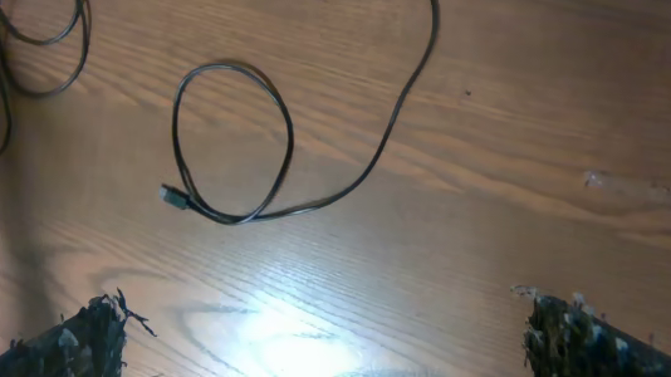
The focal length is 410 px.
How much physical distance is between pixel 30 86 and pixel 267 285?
0.392 metres

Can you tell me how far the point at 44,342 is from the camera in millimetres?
70

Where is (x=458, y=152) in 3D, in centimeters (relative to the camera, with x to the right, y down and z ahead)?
(12.1, -3.5, 41.0)

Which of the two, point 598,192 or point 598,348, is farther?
point 598,192

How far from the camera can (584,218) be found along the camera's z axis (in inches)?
15.40

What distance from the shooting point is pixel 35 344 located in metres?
0.069

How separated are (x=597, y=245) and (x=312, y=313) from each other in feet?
0.929

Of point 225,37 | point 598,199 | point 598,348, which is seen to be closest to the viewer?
point 598,348

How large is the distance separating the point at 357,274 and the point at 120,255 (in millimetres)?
281

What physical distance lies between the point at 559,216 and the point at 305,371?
0.978 ft

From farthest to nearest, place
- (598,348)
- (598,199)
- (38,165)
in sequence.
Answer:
(38,165) > (598,199) > (598,348)

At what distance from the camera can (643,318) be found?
0.383 m

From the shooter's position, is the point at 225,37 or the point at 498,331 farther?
the point at 225,37

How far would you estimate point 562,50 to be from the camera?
396 mm

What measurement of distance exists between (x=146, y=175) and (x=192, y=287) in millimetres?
140

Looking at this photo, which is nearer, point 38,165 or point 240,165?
point 240,165

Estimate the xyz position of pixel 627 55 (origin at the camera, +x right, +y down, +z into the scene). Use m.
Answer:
(0.269, -0.123, 0.387)

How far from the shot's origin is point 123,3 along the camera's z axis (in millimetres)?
471

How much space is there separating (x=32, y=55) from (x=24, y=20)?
47 mm

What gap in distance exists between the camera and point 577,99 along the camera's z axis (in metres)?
0.393

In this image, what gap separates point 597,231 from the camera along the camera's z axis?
389 millimetres

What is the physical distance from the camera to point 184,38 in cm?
45.8

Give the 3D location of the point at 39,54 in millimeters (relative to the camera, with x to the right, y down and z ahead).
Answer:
(-371, -168, 489)
